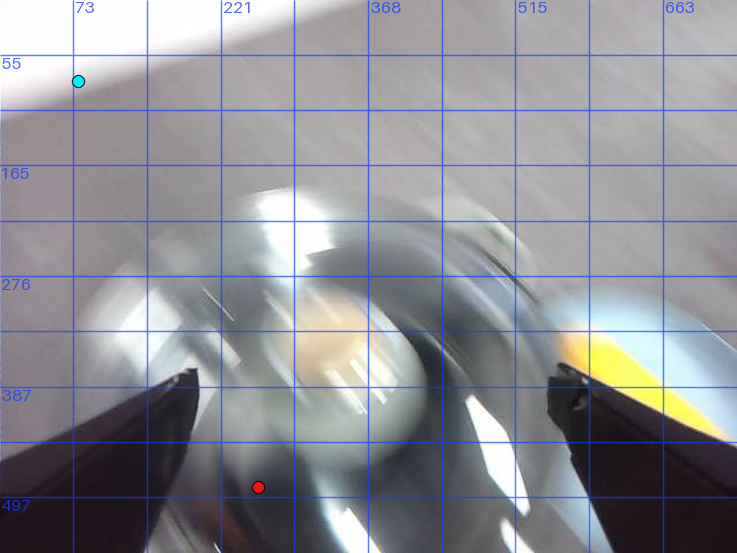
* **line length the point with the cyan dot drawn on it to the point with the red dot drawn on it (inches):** 19
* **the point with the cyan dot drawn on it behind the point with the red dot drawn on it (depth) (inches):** 10
